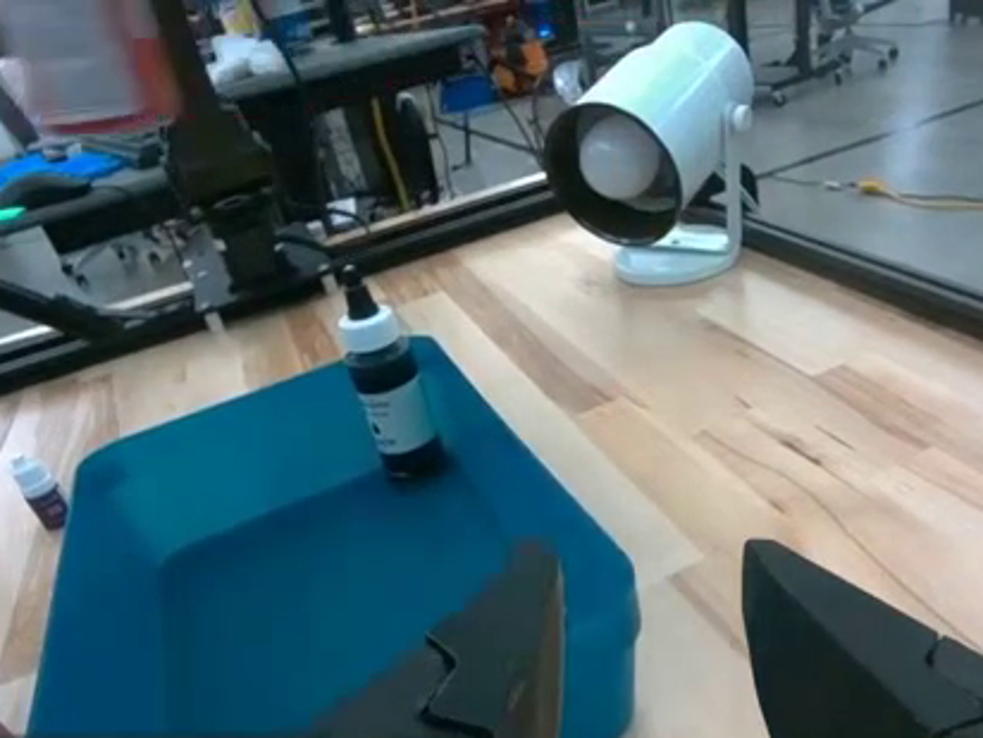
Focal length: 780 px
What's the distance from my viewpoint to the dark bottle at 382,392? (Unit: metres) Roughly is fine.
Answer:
0.40 m.
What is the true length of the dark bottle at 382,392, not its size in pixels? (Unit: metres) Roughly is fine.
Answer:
0.11 m.
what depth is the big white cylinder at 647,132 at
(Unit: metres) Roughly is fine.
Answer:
0.53 m.
